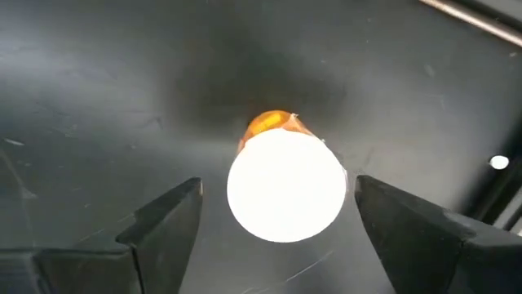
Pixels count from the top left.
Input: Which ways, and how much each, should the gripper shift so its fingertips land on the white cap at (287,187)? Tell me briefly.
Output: Should be 0.0 cm right, 0.4 cm up and 0.6 cm back.
